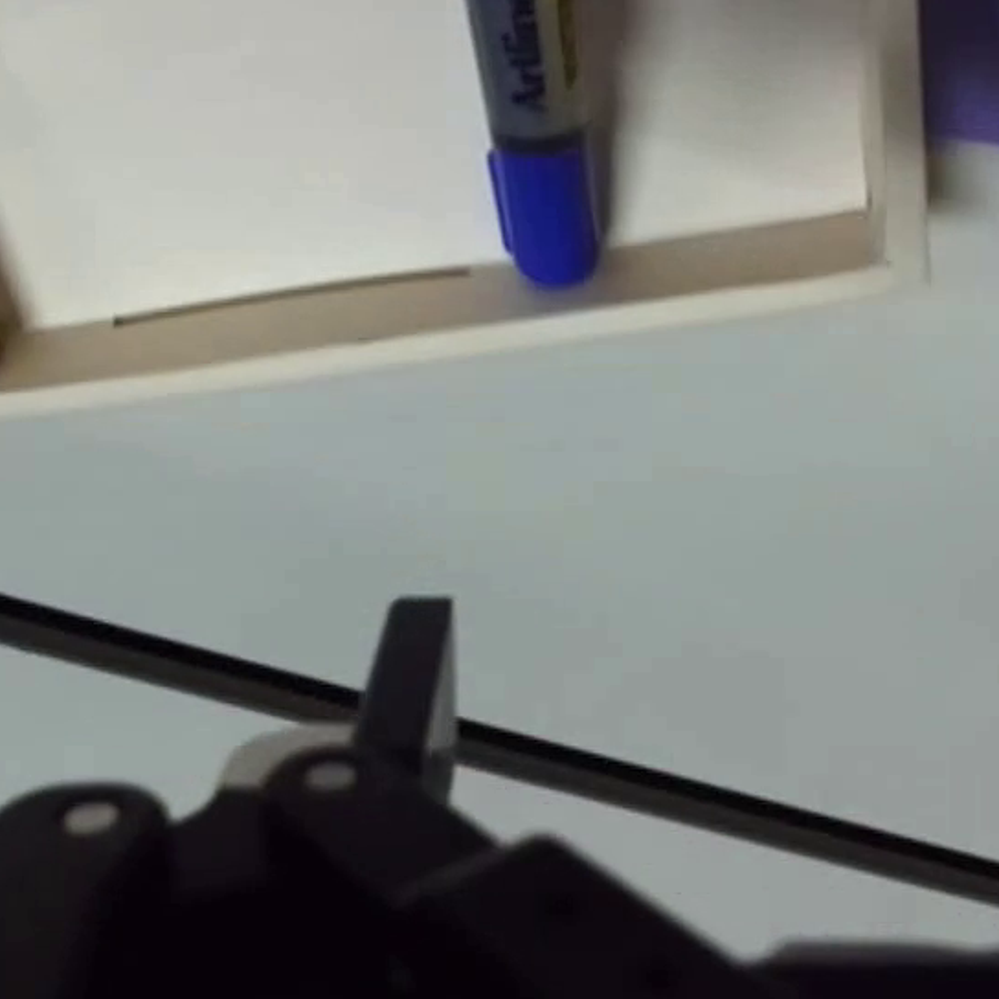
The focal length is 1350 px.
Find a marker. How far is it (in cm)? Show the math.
Pixel: (524, 37)
Endpoints: (476, 66), (578, 50)
Span in pixels = √((578 - 476)² + (66 - 50)²) = 103 px
Physical span ≈ 1.8 cm
Depth = focal length × physical span / span in pixels = 1350 × 1.8 / 103 = 23.6 cm
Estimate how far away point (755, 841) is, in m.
0.391
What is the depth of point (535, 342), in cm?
25.8
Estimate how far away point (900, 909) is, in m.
0.405
